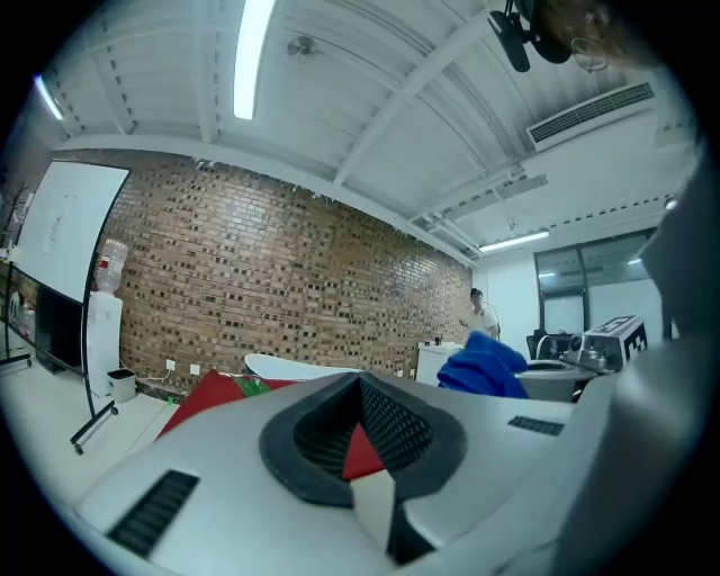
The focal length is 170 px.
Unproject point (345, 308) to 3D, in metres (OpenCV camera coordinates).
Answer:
(-0.173, 0.282, 2.031)

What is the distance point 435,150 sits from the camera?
64.16 inches

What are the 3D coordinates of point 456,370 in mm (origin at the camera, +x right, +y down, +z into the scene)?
(110, 98, 170)

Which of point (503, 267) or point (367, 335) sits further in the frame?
point (503, 267)

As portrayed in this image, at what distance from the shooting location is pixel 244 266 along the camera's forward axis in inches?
60.01

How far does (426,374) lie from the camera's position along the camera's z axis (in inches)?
93.28

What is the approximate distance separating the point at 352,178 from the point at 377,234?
0.926 m

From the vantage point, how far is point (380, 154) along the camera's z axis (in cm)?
183.1

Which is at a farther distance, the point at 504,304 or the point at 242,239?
the point at 504,304

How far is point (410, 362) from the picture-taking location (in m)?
2.470

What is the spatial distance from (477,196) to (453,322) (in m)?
2.383

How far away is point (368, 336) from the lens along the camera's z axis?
2145 mm

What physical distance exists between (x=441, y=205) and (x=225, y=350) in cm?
320.7

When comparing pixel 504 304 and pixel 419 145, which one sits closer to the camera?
pixel 419 145

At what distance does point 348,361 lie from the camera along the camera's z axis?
1961mm

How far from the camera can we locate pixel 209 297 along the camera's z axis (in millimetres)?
1320

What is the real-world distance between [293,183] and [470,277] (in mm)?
4195
